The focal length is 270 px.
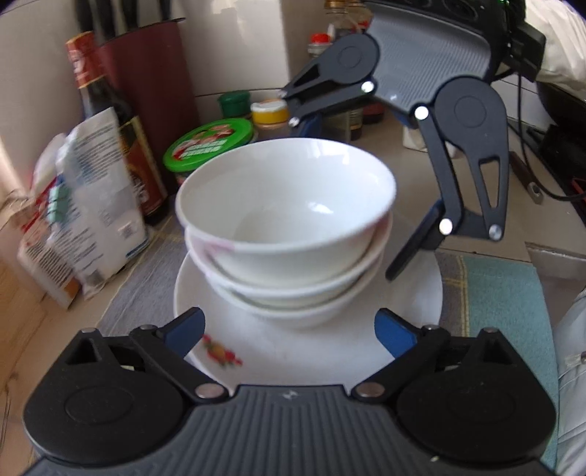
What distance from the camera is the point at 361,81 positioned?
5.64 inches

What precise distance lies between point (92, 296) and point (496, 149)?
350mm

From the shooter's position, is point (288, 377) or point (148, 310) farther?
point (148, 310)

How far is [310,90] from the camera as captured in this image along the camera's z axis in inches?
6.68

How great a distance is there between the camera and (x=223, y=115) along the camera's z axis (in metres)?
0.30

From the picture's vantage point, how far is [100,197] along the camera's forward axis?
0.703 feet

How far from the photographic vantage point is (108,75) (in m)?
0.20

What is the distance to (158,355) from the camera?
0.246ft

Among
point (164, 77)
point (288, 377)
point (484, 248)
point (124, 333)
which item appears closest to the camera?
point (288, 377)

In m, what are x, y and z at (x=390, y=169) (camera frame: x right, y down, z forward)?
(0.132, -0.100, 0.334)

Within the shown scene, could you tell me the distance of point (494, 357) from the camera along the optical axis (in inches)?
2.65

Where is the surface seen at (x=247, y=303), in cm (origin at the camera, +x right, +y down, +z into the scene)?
(-1.8, 2.5, 11.6)

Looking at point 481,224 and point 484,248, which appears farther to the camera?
point 484,248

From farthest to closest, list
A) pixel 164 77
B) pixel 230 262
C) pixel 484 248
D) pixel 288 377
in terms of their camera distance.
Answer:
pixel 164 77, pixel 484 248, pixel 288 377, pixel 230 262

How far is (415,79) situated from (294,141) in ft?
0.28

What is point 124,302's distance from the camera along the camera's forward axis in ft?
0.73

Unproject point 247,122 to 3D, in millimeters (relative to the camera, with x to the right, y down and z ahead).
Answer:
(-47, -136, 277)

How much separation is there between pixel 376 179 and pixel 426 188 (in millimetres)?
209

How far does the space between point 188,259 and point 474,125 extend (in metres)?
0.20

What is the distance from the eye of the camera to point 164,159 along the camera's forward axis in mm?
264

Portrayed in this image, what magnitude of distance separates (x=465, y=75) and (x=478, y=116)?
0.03 meters

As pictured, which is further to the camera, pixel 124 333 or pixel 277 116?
pixel 277 116
